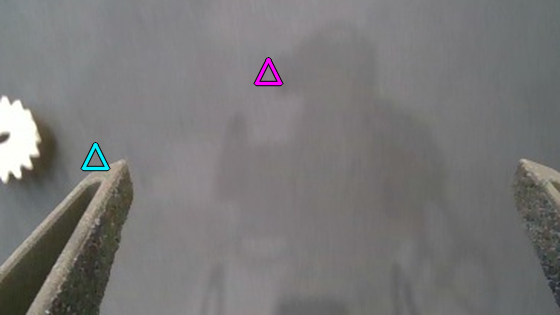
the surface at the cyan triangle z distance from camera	297 millimeters
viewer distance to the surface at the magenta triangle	310 millimeters
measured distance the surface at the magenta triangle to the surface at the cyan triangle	116 millimeters
